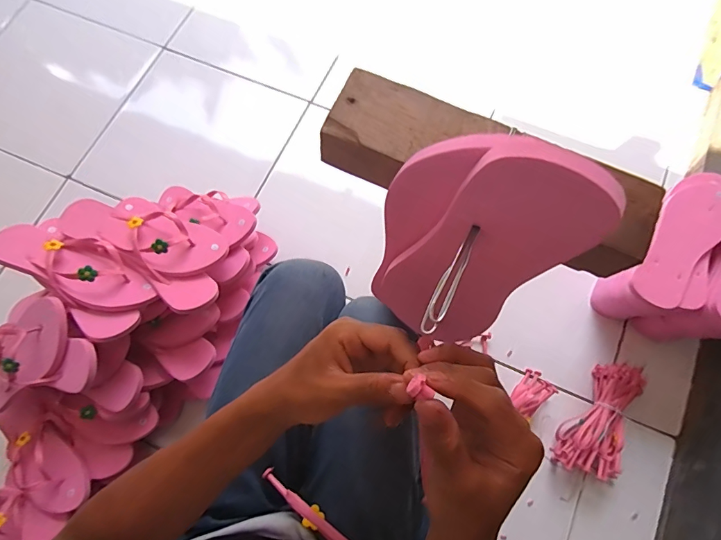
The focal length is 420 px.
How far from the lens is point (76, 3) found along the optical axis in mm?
1172

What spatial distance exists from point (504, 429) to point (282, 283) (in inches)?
12.62

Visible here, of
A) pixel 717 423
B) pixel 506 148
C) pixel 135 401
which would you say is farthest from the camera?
pixel 717 423

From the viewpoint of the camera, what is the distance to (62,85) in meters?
1.244

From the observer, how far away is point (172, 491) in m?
0.323

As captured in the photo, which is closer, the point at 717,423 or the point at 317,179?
the point at 717,423

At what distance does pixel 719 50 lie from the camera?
3.850ft

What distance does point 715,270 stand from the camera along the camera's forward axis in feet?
2.127

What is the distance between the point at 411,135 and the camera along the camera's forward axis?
276 mm

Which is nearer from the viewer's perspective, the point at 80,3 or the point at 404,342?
the point at 404,342

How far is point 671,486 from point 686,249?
0.405m

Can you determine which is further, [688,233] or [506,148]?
[688,233]

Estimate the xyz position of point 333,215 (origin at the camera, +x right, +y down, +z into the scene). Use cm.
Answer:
(-6.2, -11.9, 94.8)

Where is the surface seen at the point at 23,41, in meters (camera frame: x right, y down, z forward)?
(-0.857, -0.577, 1.081)

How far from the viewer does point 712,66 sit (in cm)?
118.4

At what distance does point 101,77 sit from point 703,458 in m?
1.772

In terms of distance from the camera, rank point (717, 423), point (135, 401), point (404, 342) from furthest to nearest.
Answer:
point (717, 423) → point (135, 401) → point (404, 342)

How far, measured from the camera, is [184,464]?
319 millimetres

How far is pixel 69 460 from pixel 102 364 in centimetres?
16.8

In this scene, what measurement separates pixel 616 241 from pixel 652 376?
2.225 ft

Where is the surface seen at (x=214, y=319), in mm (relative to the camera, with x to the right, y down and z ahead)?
(-237, 82, 665)

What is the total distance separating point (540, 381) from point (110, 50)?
57.86 inches

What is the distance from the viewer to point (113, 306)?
57.1 cm
